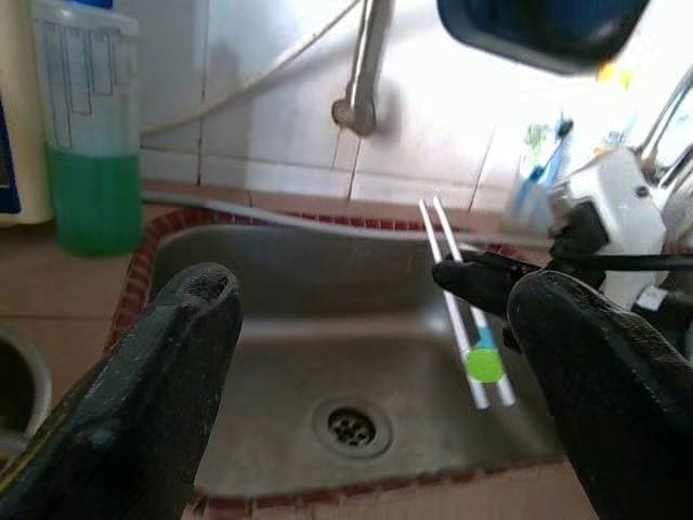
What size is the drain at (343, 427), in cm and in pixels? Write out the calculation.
Actual size ≈ 8.2 cm
Edge pixels: (313, 427), (390, 427)
Size in pixels = 390 - 313 = 77 px
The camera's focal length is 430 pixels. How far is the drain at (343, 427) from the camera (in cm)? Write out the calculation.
Depth = focal length * actual size / size in pixels = 430 * 8.2 / 77 = 45.8 cm
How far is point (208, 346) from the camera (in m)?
0.077
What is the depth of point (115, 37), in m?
0.275
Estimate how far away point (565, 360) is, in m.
0.081
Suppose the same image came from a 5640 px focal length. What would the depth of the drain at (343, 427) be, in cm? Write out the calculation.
Depth = focal length * actual size / size in pixels = 5640 * 8.2 / 77 = 600.6 cm
